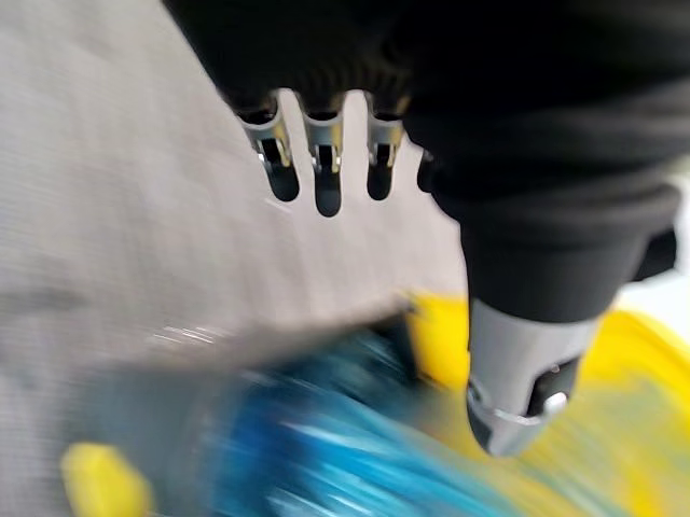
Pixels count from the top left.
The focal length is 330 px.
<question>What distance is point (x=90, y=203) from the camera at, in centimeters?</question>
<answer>49.5</answer>
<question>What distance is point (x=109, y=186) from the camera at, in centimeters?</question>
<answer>52.0</answer>
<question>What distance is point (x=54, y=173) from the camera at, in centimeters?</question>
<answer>46.5</answer>
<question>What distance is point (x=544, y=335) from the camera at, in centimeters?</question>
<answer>8.1</answer>
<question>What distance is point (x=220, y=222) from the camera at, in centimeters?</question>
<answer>67.9</answer>
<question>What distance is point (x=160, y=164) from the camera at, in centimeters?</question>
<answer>59.5</answer>
